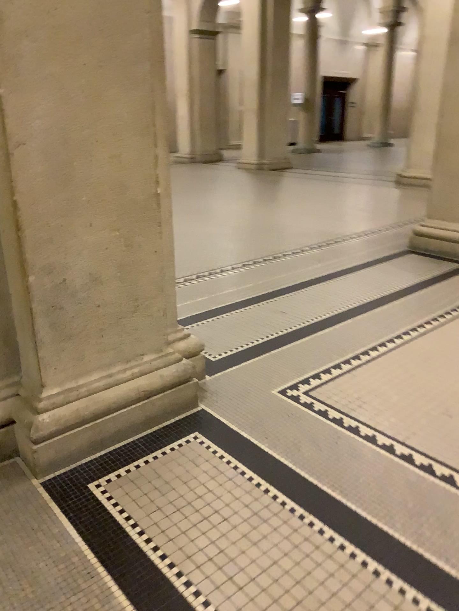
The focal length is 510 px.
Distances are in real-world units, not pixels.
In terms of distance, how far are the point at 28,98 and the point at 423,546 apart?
5.83 ft

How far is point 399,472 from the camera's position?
5.97 feet

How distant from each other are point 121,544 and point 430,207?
14.3 ft

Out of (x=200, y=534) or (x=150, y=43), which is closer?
(x=200, y=534)

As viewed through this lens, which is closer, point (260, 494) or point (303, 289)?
point (260, 494)

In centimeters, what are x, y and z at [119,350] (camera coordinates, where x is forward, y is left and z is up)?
(199, 43, -20)

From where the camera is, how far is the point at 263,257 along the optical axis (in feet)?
14.7

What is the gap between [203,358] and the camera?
2.62m

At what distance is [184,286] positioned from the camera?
12.3 ft

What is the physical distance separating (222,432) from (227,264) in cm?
236

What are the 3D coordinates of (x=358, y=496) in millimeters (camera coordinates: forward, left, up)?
(1709, -437, -665)

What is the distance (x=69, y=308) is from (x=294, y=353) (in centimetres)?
136

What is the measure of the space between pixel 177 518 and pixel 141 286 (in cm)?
85

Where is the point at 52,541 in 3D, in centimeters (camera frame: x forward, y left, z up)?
(152, 53, -73)

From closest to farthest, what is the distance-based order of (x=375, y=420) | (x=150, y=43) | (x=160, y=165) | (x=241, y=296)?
(x=150, y=43), (x=160, y=165), (x=375, y=420), (x=241, y=296)

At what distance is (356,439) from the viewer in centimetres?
202

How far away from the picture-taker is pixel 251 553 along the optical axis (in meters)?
1.48

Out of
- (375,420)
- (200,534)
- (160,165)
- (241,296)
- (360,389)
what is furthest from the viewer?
(241,296)

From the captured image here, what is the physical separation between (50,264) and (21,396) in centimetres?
54

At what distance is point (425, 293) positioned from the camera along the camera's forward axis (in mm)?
3662

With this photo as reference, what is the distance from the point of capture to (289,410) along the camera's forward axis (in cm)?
221

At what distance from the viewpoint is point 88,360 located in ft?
6.24
